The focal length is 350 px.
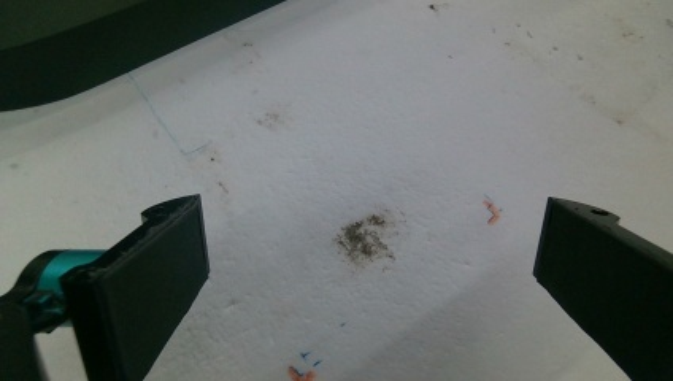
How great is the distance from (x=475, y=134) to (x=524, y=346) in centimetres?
9.4

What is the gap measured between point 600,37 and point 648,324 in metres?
0.211

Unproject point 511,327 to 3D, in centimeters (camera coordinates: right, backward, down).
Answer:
(6.4, -12.6, 5.0)

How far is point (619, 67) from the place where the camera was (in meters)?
0.191

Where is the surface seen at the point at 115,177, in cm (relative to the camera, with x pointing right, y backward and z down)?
(-9.7, -15.0, -0.6)

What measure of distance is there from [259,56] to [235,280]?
12.1 centimetres

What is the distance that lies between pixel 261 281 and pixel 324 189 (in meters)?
0.046

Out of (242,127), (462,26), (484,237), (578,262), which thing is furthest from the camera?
(462,26)

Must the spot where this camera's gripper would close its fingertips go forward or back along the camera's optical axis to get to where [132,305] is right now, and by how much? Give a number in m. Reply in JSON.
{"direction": "back", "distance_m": 0.051}

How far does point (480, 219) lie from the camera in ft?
0.478

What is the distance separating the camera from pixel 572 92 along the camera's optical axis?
0.595 feet

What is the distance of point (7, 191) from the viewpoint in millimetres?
145

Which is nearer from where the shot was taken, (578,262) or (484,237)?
(578,262)

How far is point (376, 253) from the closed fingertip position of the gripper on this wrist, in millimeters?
31

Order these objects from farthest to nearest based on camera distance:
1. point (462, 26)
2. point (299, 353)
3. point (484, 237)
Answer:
point (462, 26), point (484, 237), point (299, 353)

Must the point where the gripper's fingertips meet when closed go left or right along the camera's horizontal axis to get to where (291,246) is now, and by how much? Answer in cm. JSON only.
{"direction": "left", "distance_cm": 2.8}

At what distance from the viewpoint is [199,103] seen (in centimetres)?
17.0

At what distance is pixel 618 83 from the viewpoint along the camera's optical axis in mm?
186

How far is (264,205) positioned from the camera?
146mm

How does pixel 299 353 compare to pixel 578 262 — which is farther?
pixel 299 353

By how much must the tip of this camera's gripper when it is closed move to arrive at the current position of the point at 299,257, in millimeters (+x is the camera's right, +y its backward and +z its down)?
(-24, -22, 19)

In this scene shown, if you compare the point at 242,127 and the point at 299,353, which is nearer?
the point at 299,353

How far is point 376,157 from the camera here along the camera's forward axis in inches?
6.25

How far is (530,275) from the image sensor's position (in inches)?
5.32

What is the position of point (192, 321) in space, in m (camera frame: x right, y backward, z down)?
(-0.052, -0.123, 0.047)

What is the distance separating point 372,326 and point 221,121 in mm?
115

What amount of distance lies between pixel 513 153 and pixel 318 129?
3.67 inches
